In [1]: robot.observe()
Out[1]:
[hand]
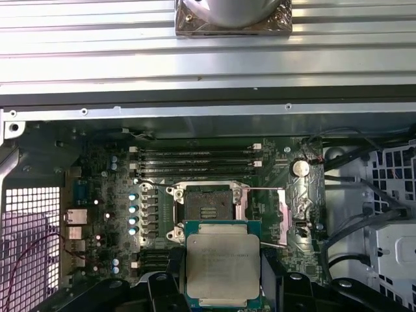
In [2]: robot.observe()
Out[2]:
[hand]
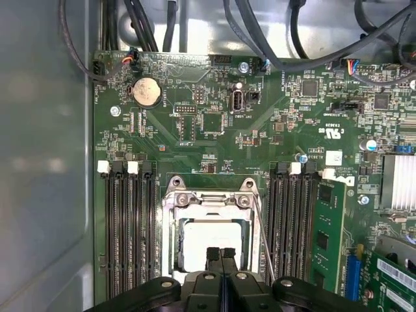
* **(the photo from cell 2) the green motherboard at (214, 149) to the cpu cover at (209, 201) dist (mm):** 39
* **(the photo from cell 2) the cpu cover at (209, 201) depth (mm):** 194
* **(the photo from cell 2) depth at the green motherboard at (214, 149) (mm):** 197
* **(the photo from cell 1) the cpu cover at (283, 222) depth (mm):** 311
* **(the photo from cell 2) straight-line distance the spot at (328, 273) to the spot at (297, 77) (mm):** 145
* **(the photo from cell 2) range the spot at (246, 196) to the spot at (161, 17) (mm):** 156
